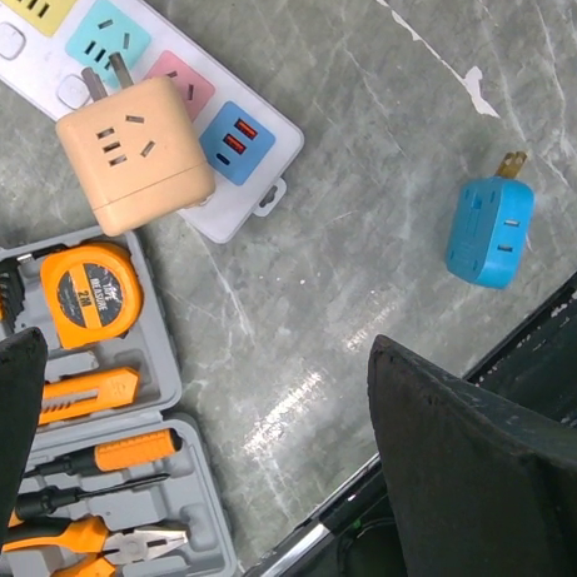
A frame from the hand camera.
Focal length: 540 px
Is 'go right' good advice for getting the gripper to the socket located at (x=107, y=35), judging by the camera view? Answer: No
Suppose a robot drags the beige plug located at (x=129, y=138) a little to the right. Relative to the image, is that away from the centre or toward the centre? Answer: Toward the centre
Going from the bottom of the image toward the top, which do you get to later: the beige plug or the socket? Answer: The socket
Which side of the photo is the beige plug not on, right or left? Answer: Right
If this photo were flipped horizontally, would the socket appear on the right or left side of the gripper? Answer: Right
